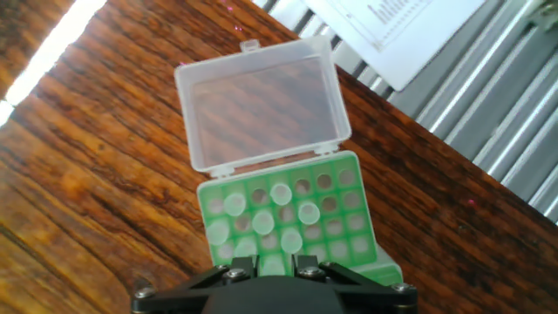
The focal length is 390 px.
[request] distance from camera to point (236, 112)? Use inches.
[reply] Approximately 15.8 in
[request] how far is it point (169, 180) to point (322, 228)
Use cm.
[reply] Approximately 20.3 cm
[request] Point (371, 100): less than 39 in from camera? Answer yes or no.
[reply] Yes
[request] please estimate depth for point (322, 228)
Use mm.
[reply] Approximately 296 mm
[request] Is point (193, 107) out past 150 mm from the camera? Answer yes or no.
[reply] Yes
